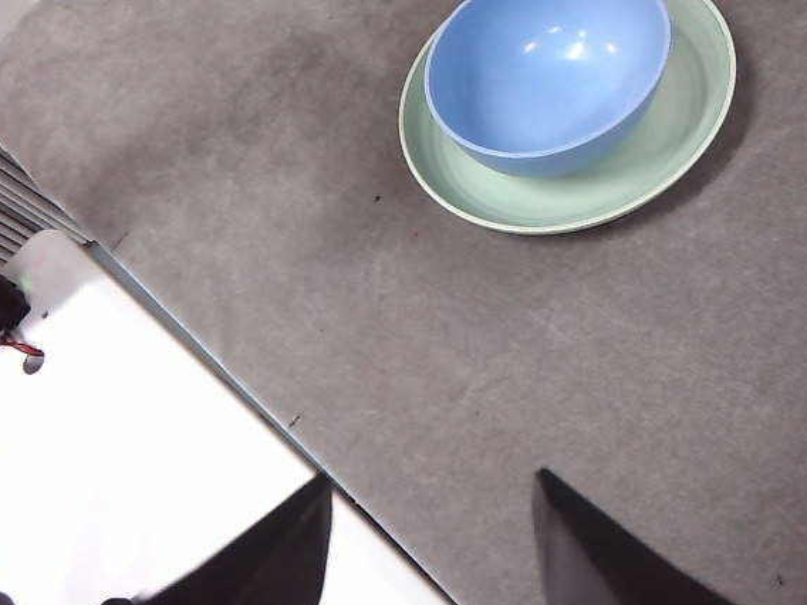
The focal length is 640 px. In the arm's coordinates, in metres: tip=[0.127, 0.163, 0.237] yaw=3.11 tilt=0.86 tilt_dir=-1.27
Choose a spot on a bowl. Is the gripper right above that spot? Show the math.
Bowl: at (549, 77)
Spot straight below the gripper: (588, 580)
Gap right in the picture ≈ 0.006 m (measured in the arm's xy plane; from this camera angle, the point appears left of the landing spot)
Gap up in the picture ≈ 0.300 m
Picture right, in the arm's axes = (cos(yaw), sin(yaw)) = (cos(3.11), sin(3.11)) = (-1.000, 0.032)
Picture up, in the arm's axes = (-sin(yaw), cos(yaw)) = (-0.032, -1.000)
Move = gap right × picture right + gap up × picture up = 0.006 × (-1.000, 0.032) + 0.300 × (-0.032, -1.000) = (-0.016, -0.300) m
Target = tip + move = (0.127, 0.163) + (-0.016, -0.300) = (0.111, -0.137) m
Length of the move = √((-0.016)² + (-0.300)²) = 0.300 m
Lined up (within 0.02 m)? 0.300 ≥ 0.02, so no
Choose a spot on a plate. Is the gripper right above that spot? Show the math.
Plate: at (590, 191)
Spot straight below the gripper: (588, 580)
Gap right in the picture ≈ 0.022 m
Gap up in the picture ≈ 0.217 m
Picture right, in the arm's axes = (cos(yaw), sin(yaw)) = (cos(3.11), sin(3.11)) = (-1.000, 0.032)
Picture up, in the arm's axes = (-sin(yaw), cos(yaw)) = (-0.032, -1.000)
Move = gap right × picture right + gap up × picture up = 0.022 × (-1.000, 0.032) + 0.217 × (-0.032, -1.000) = (-0.029, -0.216) m
Target = tip + move = (0.127, 0.163) + (-0.029, -0.216) = (0.098, -0.053) m
Length of the move = √((-0.029)² + (-0.216)²) = 0.218 m
Lined up (within 0.02 m)? 0.218 ≥ 0.02, so no
